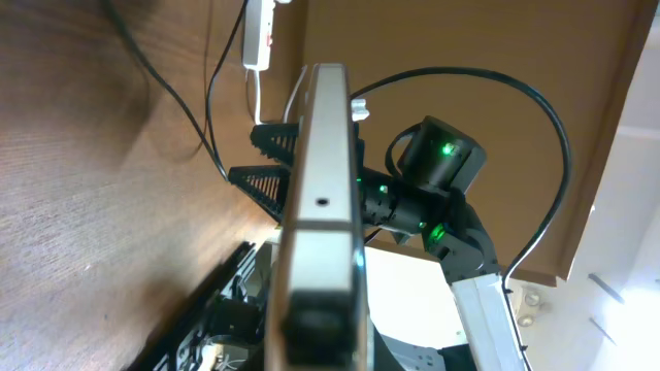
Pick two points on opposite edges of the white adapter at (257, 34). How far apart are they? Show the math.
Physical size: about 4.1 cm
Edges: (244, 33), (271, 36)
Size in the image = sqrt((271 - 244)^2 + (36 - 33)^2) = 27 px
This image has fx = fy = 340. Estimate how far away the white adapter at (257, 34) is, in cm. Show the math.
Depth = focal length * physical size / size in the image = 340 * 4.1 / 27 = 51.6 cm
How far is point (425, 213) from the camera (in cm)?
35.4
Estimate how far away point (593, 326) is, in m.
2.45
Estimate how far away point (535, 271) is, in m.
0.89
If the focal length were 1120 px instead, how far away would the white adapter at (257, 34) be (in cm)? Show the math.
Depth = focal length * physical size / size in the image = 1120 * 4.1 / 27 = 170.1 cm
